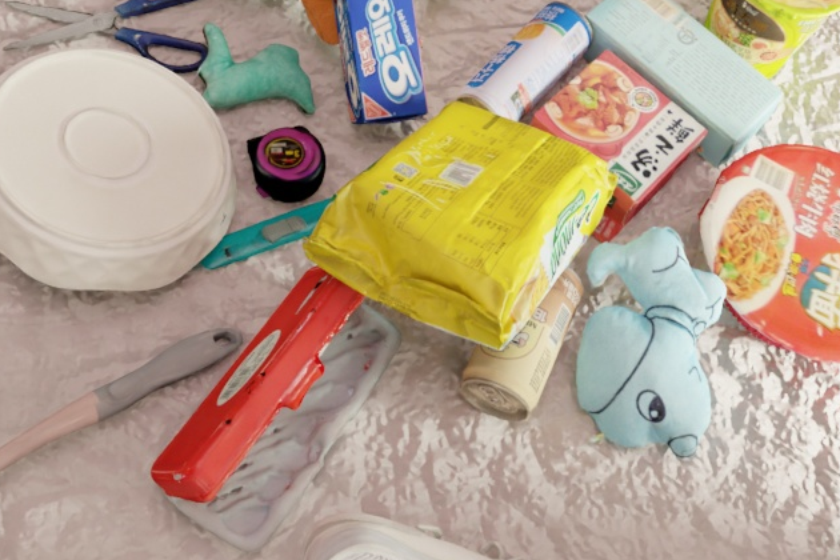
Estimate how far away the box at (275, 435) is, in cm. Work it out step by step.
Edges: (366, 305), (194, 524)
Physical span ≈ 19.5 cm
Apparent span = sqrt((366 - 194)^2 + (524 - 305)^2) = 278 px
Focal length ≈ 1220 px
Distance = focal length * physical span / apparent span = 1220 * 19.5 / 278 = 85.6 cm
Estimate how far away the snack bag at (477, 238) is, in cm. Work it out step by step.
Edges: (523, 123), (398, 312)
Physical span ≈ 16.4 cm
Apparent span = sqrt((523 - 398)^2 + (312 - 123)^2) = 227 px
Distance = focal length * physical span / apparent span = 1220 * 16.4 / 227 = 88.1 cm
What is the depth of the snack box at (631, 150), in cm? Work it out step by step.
Edges: (701, 124), (594, 236)
Physical span ≈ 12.9 cm
Apparent span = sqrt((701 - 594)^2 + (236 - 124)^2) = 155 px
Distance = focal length * physical span / apparent span = 1220 * 12.9 / 155 = 101.5 cm
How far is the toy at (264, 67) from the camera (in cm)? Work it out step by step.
Edges: (198, 75), (307, 75)
Physical span ≈ 8.9 cm
Apparent span = 307 - 198 = 109 px
Distance = focal length * physical span / apparent span = 1220 * 8.9 / 109 = 99.6 cm
